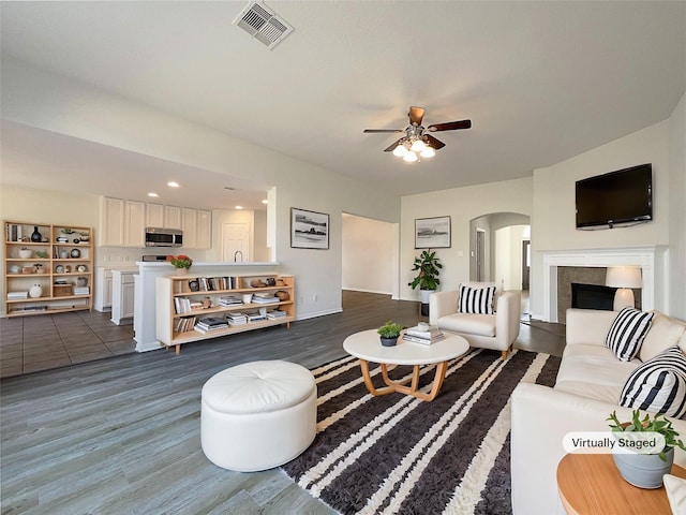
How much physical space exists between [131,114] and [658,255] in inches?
250

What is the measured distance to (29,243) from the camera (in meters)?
5.41

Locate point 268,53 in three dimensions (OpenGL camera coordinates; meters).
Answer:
(-0.61, 1.67, -2.42)

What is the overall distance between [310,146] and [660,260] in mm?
4762

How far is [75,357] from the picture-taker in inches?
126

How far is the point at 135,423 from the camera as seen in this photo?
6.55 feet

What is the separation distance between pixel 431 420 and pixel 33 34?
4.06m

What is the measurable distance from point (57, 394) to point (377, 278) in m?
7.93

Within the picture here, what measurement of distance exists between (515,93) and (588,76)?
1.89 ft

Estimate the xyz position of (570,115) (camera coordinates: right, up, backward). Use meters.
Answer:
(2.61, 1.63, -3.39)

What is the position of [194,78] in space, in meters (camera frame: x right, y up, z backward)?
(-1.39, 1.67, -2.77)

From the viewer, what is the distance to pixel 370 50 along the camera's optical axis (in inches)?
93.1

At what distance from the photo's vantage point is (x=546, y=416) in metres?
1.10

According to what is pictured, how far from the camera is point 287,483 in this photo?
4.83 feet

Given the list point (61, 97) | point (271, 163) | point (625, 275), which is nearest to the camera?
point (61, 97)

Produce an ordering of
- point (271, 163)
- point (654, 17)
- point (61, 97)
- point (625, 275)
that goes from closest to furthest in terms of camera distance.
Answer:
point (654, 17), point (61, 97), point (625, 275), point (271, 163)

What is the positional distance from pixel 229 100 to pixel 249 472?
3296 millimetres

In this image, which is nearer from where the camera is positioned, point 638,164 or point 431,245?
point 638,164

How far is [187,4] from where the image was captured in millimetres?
1964

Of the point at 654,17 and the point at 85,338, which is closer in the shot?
the point at 654,17

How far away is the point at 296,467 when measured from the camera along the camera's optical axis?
157 centimetres

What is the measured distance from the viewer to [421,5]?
194cm

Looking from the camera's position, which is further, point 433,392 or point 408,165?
point 408,165
